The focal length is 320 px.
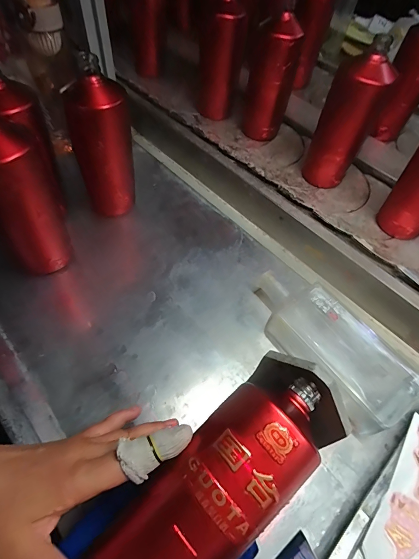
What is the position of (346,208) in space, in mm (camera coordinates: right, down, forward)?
(244, -126, 570)

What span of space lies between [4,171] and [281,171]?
1.528 feet

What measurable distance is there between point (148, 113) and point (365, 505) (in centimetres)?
75.6

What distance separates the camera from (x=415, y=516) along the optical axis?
314 millimetres

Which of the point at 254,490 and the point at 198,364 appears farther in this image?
the point at 198,364

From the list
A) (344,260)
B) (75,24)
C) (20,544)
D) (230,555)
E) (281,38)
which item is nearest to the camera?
(20,544)

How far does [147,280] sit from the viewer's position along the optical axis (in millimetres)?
463

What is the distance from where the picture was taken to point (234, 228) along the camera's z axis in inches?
21.83

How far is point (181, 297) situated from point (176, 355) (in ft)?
0.291

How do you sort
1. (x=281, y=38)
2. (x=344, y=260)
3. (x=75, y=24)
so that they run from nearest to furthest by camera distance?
(x=344, y=260) < (x=281, y=38) < (x=75, y=24)

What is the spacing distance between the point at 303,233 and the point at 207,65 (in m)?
0.491

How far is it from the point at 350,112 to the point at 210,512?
54.9 cm

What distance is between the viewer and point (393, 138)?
2.332ft

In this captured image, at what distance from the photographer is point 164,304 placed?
1.452 feet

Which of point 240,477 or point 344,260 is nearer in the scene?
point 240,477

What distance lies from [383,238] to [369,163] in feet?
0.901

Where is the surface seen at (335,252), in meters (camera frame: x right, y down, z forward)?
(0.192, -0.040, 0.485)

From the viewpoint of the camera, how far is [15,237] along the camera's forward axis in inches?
16.96

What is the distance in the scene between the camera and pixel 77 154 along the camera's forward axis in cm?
55.5

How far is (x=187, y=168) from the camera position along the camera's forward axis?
0.693 meters

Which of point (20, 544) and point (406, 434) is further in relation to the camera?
point (406, 434)

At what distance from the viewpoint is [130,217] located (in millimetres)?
551

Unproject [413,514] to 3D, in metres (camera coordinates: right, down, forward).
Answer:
(0.205, 0.237, 0.315)
